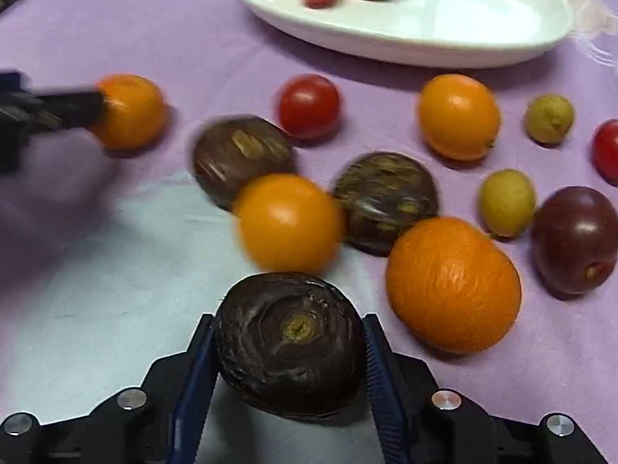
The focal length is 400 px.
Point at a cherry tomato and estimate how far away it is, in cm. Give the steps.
Position in the image: (308, 101)
Opposite edges: (277, 107), (340, 107)
Size in the image = 340 - 277 = 63 px
Real size: about 2.7 cm
Distance = focal length * real size / size in the image = 400 * 2.7 / 63 = 17.1 cm
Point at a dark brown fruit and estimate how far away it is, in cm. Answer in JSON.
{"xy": [290, 333], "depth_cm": 10.5}
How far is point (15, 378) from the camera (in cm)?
12.4
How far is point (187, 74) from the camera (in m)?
0.222
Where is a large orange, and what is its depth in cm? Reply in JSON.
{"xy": [454, 290], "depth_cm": 10.0}
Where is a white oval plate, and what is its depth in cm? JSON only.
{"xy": [465, 5], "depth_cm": 24.8}
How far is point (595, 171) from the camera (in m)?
0.160
